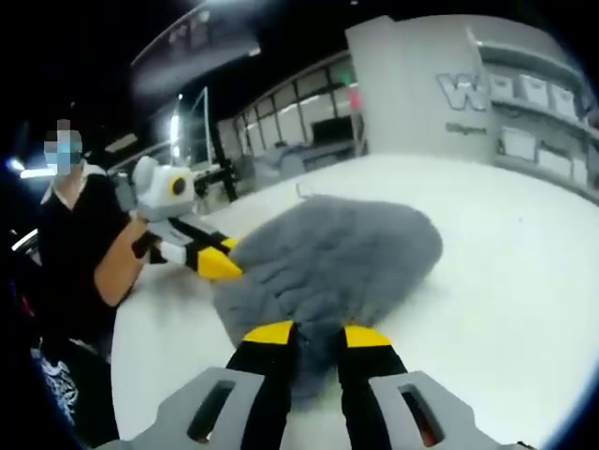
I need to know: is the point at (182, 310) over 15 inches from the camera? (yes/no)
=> No
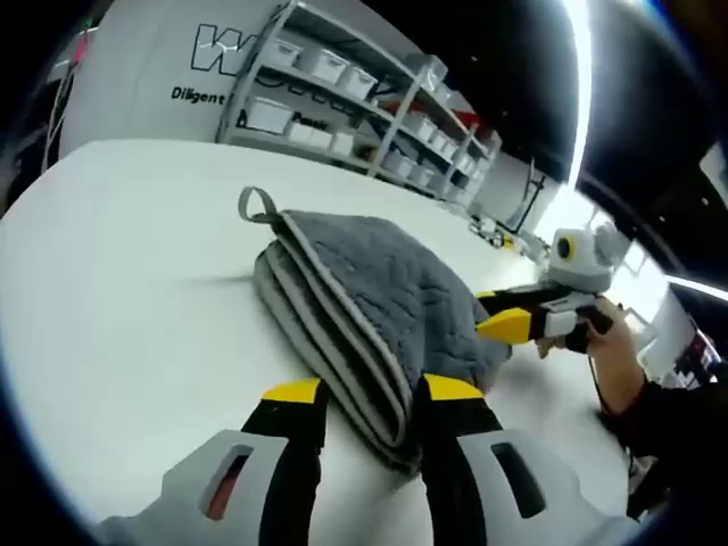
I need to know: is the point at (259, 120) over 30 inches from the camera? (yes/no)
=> Yes
